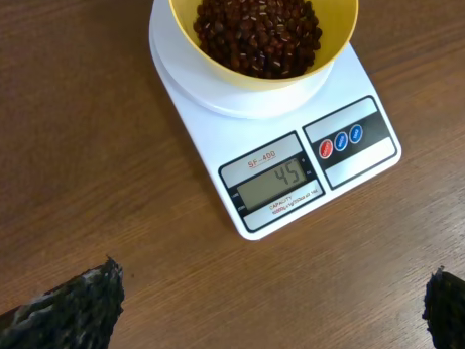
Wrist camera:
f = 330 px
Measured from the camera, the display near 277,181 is 25.3 cm away.
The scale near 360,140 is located 19.5 cm from the end effector's fingertips.
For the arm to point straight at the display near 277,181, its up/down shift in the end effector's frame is 4.6 cm down.
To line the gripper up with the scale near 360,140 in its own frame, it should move 6.6 cm right and 2.4 cm down.
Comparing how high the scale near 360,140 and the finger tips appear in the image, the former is higher.
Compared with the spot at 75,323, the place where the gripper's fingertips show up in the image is higher.
